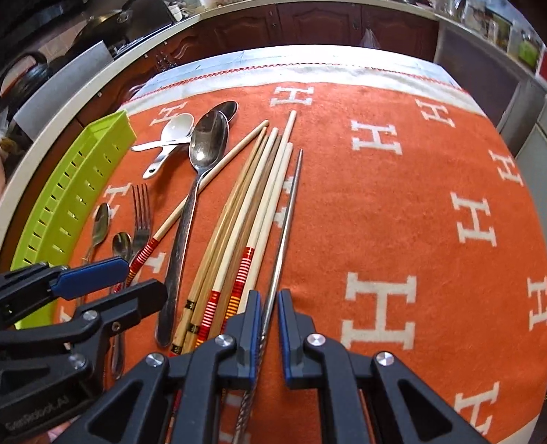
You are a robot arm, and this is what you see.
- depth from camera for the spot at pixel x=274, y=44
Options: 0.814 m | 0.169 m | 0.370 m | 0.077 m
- 0.814 m
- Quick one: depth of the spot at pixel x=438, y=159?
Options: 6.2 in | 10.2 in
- 6.2 in
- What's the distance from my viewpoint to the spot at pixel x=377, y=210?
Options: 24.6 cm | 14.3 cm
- 14.3 cm
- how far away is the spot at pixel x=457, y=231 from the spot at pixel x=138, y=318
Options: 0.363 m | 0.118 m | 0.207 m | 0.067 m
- 0.207 m
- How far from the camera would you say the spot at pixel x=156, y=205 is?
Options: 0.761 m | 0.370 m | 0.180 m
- 0.180 m
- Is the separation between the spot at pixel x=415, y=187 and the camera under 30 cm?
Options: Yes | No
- Yes
